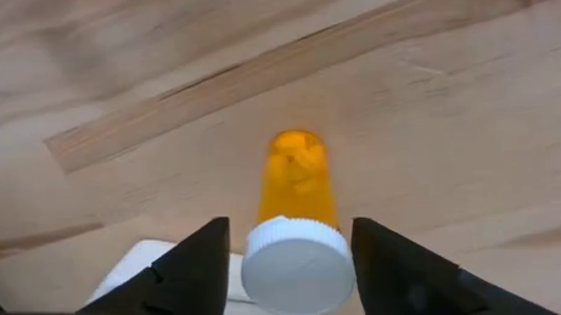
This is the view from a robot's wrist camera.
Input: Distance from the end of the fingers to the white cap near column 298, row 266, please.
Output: 2.0 centimeters.
